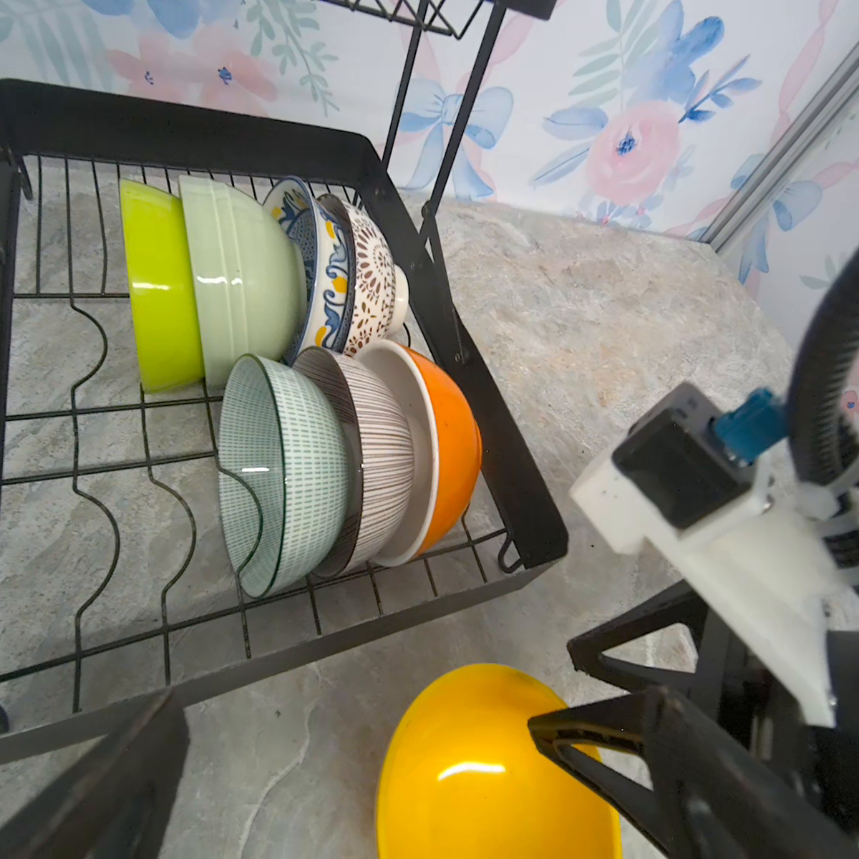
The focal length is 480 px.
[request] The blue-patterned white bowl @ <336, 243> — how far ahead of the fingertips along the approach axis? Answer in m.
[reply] 0.230 m
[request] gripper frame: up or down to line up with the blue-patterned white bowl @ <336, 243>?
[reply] up
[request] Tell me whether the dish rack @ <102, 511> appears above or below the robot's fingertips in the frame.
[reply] above
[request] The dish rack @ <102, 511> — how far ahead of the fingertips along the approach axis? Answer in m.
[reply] 0.156 m
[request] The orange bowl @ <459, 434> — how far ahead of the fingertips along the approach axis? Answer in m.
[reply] 0.146 m
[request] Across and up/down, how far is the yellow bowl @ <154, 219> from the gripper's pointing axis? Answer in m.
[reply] left: 0.129 m / up: 0.071 m
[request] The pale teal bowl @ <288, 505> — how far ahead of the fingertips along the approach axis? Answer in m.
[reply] 0.097 m
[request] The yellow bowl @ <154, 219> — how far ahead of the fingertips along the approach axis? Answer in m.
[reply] 0.192 m
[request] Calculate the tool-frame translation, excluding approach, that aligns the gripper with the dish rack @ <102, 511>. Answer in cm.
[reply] left: 17.3 cm / down: 6.5 cm
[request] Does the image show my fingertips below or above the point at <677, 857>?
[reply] above
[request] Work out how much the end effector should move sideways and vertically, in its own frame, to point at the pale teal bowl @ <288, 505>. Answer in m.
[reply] left: 0.052 m / down: 0.021 m
